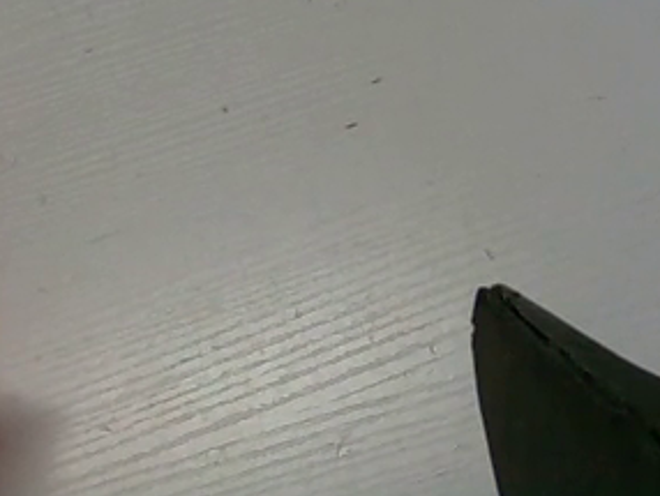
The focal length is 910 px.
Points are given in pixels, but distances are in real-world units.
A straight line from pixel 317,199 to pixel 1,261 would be 128 mm long.
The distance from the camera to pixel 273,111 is 362 mm.
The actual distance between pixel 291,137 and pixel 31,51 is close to 124 mm.
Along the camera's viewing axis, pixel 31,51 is 382 mm out.
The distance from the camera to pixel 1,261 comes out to 353 mm.
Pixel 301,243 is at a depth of 344 mm.
